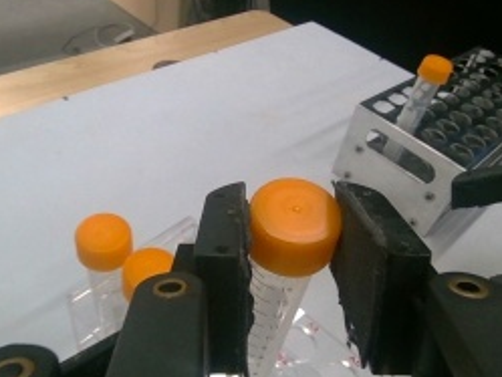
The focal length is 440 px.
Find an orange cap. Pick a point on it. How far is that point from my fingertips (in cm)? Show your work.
Where the fingertips would meet: pixel (284, 221), depth ≈ 11.2 cm
Orange cap: pixel (295, 210), depth ≈ 9.9 cm
Ahead = object depth - fingertip depth = 9.9 - 11.2 = -1.3 cm
Right of the fingertips ≈ 0.1 cm
Down from the fingertips ≈ -0.3 cm
Total distance = √(ahead² + right² + down²) = √((-1.3)² + 0.1² + (-0.3)²) = 1.3 cm
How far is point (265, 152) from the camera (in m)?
0.414
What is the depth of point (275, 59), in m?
0.548
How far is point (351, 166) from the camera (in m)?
0.387
